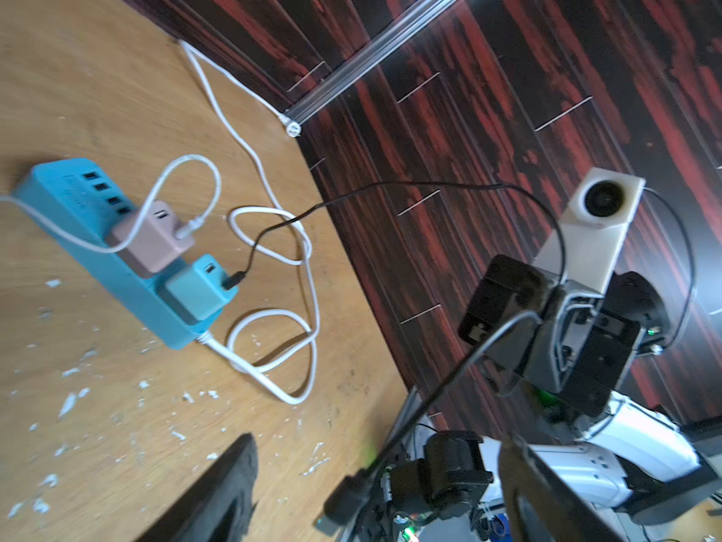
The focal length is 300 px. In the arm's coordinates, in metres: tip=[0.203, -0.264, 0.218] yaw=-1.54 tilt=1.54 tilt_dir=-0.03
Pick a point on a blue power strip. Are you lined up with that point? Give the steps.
Blue power strip: pixel (50, 188)
Going straight down, the gripper lands: below the image
Offset right in the image ~ -0.149 m
Offset up in the image ~ 0.156 m
Image right, in the arm's axes = (cos(yaw), sin(yaw)) = (cos(-1.54), sin(-1.54)) = (0.031, -1.000)
Image up, in the arm's axes = (-sin(yaw), cos(yaw)) = (1.000, 0.031)
Move = offset right * image right + offset up * image up = -0.149 * (0.031, -1.000) + 0.156 * (1.000, 0.031) = (0.151, 0.154) m
Goal = tip + move = (0.203, -0.264) + (0.151, 0.154) = (0.354, -0.110) m
Distance to move = sqrt(0.151**2 + 0.154**2) = 0.216 m
Lined up (within 0.02 m)? 0.216 >= 0.02, so no
